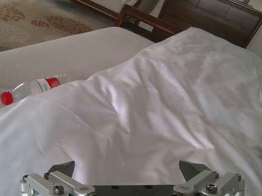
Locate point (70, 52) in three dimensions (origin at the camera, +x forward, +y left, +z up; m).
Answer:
(0.987, 0.259, 0.197)

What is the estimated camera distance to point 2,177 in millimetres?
201

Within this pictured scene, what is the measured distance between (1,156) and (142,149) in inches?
7.77

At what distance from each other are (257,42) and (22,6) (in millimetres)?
3009

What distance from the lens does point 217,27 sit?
2899 mm

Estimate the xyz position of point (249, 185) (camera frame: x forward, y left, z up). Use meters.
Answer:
(0.356, -0.181, -0.135)

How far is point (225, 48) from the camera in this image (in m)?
1.315

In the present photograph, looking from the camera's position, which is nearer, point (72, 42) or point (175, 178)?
point (175, 178)

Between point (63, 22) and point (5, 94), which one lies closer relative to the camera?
point (5, 94)

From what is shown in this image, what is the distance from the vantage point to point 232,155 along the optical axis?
40.9 centimetres

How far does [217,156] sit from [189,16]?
286.2 centimetres

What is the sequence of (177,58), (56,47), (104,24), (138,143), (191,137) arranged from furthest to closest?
(104,24) → (56,47) → (177,58) → (191,137) → (138,143)

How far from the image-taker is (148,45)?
4.931 feet

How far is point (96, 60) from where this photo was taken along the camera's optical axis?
1.005 m

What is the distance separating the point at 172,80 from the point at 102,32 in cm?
91.6

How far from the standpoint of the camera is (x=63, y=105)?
13.06 inches

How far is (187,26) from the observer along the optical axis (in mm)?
3027
